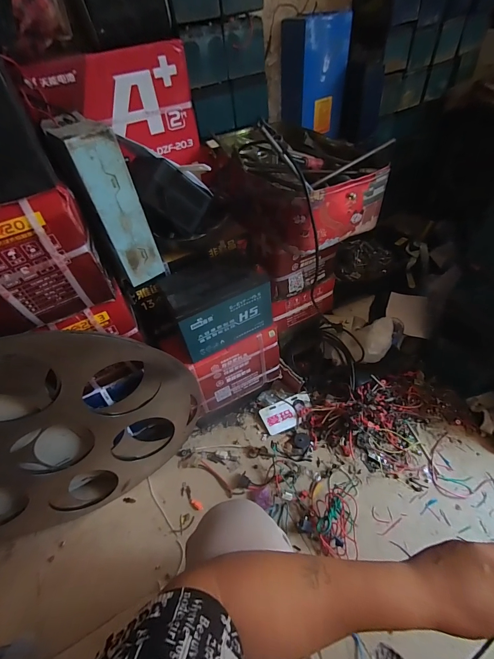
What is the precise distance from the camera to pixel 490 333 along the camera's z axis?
31.07 inches

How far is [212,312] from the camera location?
0.656m

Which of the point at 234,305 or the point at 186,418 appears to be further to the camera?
the point at 186,418

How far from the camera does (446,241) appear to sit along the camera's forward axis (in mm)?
1044

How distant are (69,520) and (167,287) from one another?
684mm

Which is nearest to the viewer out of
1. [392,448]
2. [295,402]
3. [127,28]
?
[127,28]

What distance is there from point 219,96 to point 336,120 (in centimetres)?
39.0

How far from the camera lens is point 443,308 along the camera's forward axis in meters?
0.892

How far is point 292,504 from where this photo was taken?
788mm

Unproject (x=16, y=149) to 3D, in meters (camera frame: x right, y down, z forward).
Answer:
(-0.284, -0.221, 0.383)

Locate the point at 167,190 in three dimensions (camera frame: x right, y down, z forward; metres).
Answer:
(-0.139, -0.244, 0.547)

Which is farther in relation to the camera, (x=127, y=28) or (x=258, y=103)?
(x=258, y=103)

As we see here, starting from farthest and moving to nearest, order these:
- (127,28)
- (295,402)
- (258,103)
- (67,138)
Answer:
1. (295,402)
2. (258,103)
3. (127,28)
4. (67,138)

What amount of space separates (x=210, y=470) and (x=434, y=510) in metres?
0.569

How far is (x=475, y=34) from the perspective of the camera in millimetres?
930

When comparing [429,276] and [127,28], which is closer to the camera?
[127,28]

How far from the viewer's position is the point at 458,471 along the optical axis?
807mm

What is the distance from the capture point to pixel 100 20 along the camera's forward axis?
1.781 ft

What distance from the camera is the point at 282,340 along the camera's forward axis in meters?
0.931

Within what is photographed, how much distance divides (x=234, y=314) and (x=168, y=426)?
35.7 centimetres

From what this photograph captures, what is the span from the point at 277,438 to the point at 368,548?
0.333m

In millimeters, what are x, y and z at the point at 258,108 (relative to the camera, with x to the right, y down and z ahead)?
(29, -543, 766)

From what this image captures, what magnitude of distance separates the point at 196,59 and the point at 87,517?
112.8cm
